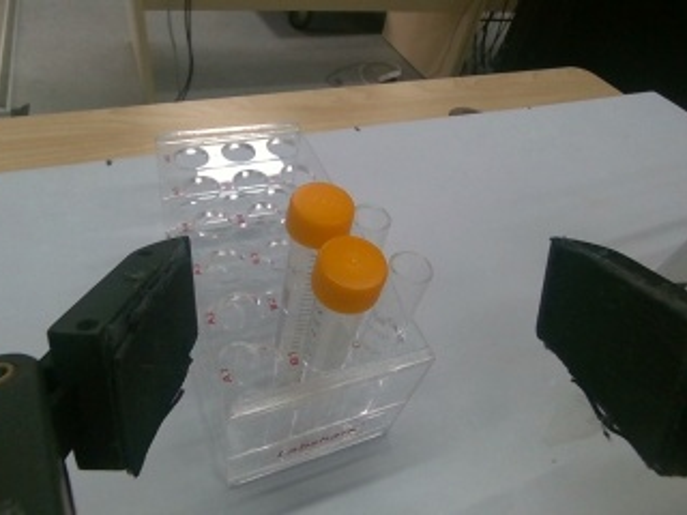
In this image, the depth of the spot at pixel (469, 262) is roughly 315 mm.
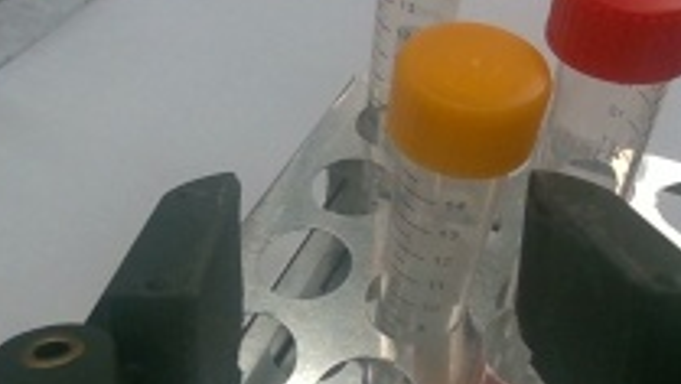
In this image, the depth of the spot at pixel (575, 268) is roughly 84 mm.
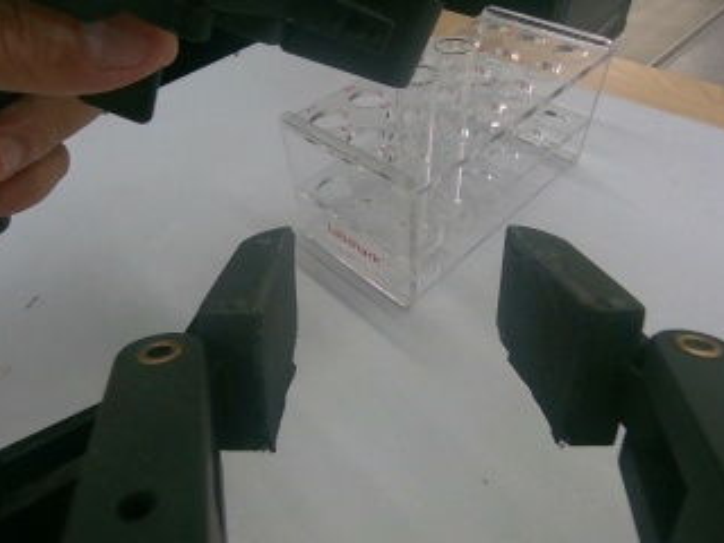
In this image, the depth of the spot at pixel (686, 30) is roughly 1954 mm.
